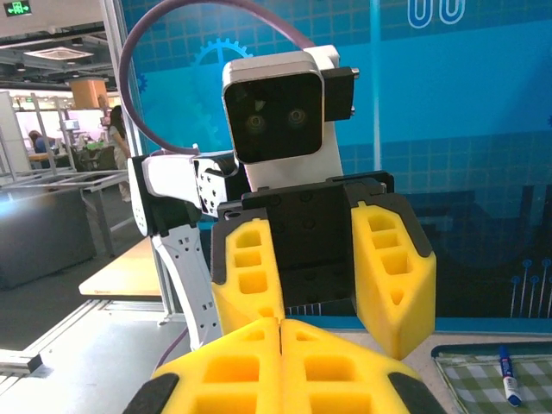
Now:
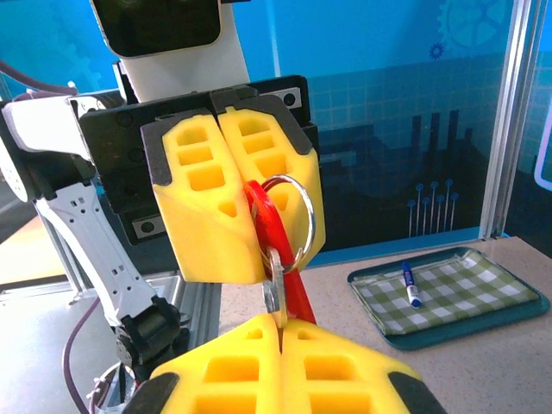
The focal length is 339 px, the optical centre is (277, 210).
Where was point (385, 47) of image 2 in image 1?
[494, 114]
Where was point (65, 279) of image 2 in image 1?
[160, 300]
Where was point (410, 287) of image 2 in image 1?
[507, 379]
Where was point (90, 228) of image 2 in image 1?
[190, 265]
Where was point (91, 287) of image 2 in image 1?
[180, 312]
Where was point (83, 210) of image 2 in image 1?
[187, 249]
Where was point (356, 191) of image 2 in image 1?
[450, 258]
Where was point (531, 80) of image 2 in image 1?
out of view
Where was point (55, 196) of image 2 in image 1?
[167, 234]
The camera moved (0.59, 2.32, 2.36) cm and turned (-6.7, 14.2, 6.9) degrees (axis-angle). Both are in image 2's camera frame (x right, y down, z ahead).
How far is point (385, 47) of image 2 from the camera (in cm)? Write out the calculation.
Match in image 1: (494, 114)
Lens distortion: small
Corrected for the turn = (494, 114) rotated by (6.7, -14.2, -6.9) degrees = (382, 64)
Parallax in y = 64 − 47 = 17 px
Pixels from centre = 64 − 210 = -146 px
Depth = (focal length × move down − pixels from centre × move ahead) / parallax = (339 × 2.32 − (-146) × 2.36) / 17 = (786.48 − (-344.56)) / 17 = 1131.04 / 17 = 66.5 cm
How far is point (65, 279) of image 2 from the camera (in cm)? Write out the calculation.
Match in image 1: (160, 300)
Lens distortion: small
Corrected for the turn = (160, 300) rotated by (6.7, -14.2, -6.9) degrees = (71, 287)
Parallax in y = 287 − 279 = 8 px, too small to triangulate
Depth ≈ 83.0 cm
